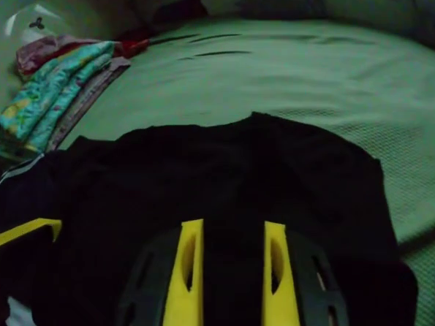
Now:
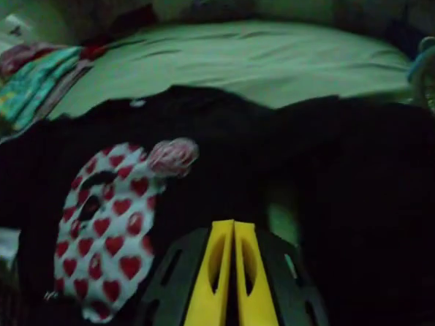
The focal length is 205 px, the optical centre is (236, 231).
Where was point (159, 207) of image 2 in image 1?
out of view
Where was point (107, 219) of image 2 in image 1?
out of view
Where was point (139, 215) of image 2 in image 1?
out of view
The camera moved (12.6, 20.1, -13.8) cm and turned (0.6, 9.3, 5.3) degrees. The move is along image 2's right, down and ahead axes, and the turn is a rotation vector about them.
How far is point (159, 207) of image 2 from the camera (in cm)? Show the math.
In image 1: out of view, so can't triangulate
Depth by eye ≈ 33.1 cm
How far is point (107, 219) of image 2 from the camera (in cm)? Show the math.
In image 1: out of view, so can't triangulate
Depth by eye ≈ 32.9 cm
